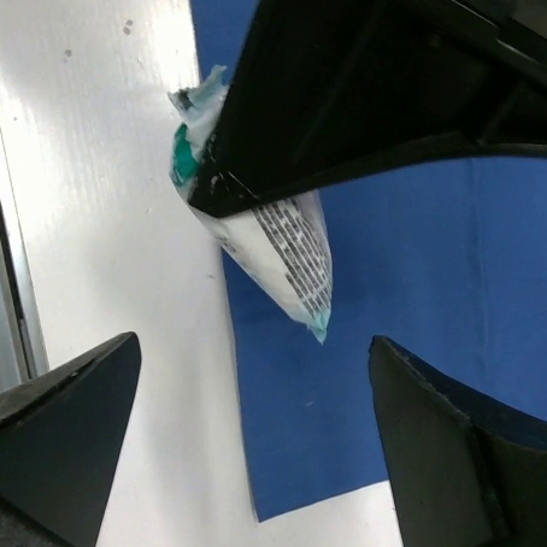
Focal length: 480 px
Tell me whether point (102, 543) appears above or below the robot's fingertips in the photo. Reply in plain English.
Point (102, 543) appears below the robot's fingertips in the photo.

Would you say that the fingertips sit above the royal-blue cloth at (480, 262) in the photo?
No.

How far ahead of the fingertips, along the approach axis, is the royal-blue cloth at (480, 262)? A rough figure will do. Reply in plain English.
Ignoring sideways offset, the royal-blue cloth is ahead of the fingertips along the approach axis by 0.18m.

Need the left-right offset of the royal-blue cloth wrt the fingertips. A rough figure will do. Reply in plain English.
Centering the tool tip on the royal-blue cloth calls for a sideways translation of 0.17m to the right.

